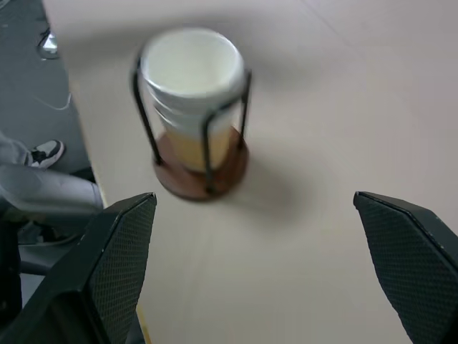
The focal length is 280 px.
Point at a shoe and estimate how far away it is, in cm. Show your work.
Pixel: (46, 153)
Opposite edges: (32, 161), (63, 147)
Size in the image = sqrt((63 - 32)**2 + (161 - 147)**2) = 34 px
Actual size ~ 13.4 cm
Depth = focal length * actual size / size in the image = 280 * 13.4 / 34 = 110.4 cm
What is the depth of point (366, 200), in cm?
9.6
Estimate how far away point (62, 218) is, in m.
0.45
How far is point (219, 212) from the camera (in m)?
0.29
